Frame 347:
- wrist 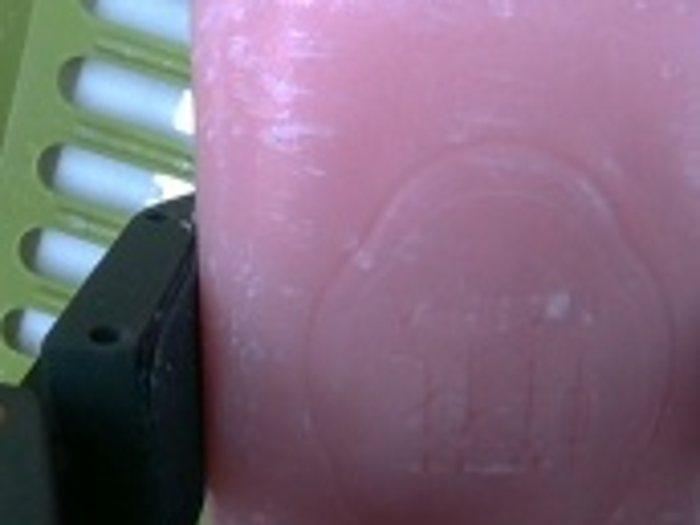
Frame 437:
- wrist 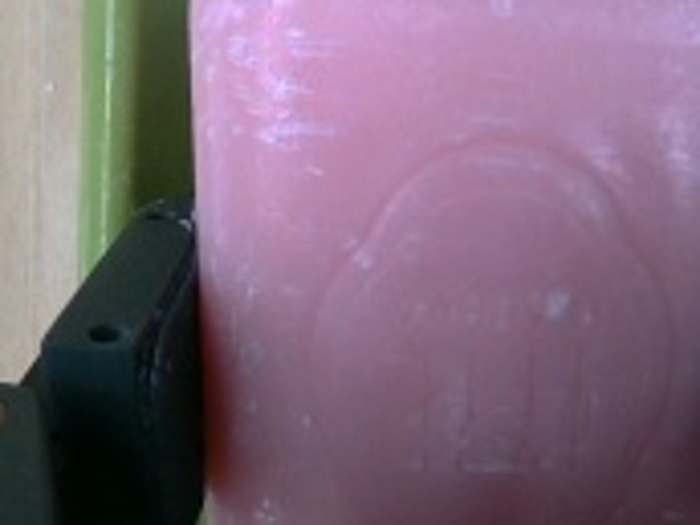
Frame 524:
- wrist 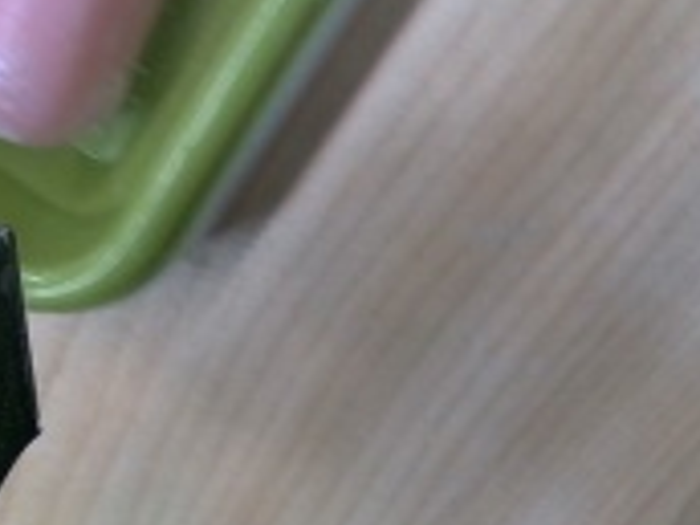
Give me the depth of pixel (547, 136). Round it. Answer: 6 inches.
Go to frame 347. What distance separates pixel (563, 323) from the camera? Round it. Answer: 3 inches.
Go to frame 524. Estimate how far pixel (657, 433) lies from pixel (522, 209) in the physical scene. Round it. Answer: 2 inches.
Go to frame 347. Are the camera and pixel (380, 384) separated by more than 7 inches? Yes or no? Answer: No.
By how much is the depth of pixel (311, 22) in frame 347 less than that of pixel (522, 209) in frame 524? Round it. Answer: 3 inches.
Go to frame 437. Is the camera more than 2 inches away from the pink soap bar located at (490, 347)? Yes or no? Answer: Yes.
